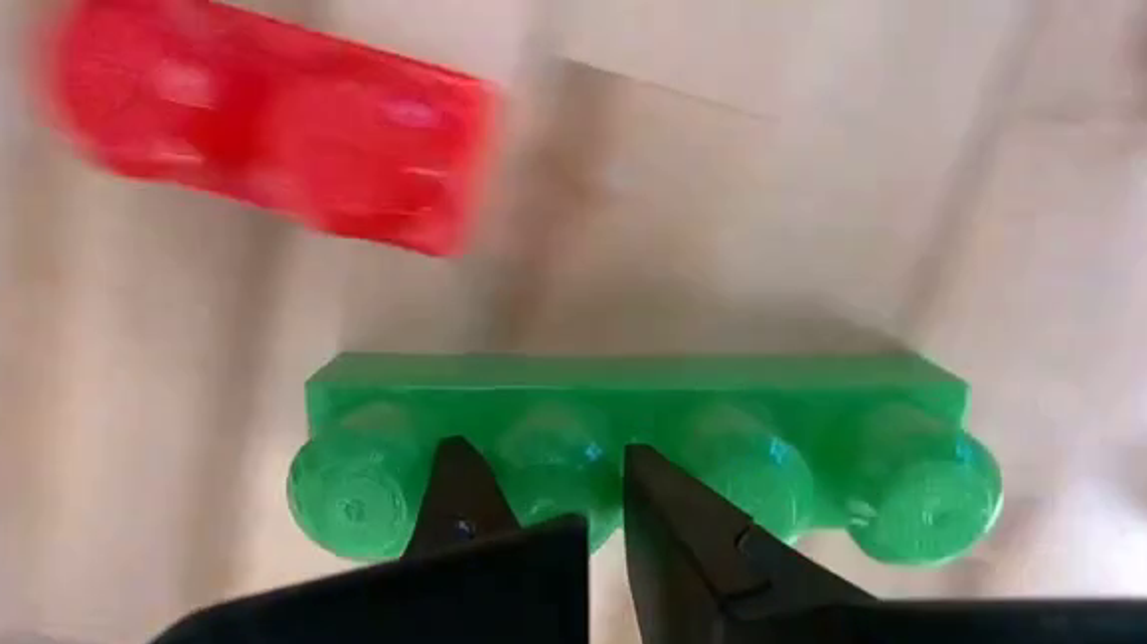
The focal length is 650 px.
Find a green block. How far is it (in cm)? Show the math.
Pixel: (825, 438)
Opposite edges: (297, 459), (990, 459)
Apparent size = 990 - 297 = 693 px
Physical size ≈ 11.1 cm
Distance = focal length × physical size / apparent size = 650 × 11.1 / 693 = 10.4 cm
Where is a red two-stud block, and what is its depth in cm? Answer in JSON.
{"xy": [215, 100], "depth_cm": 9.4}
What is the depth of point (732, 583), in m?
0.065
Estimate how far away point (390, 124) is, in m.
0.096
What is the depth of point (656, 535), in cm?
8.4
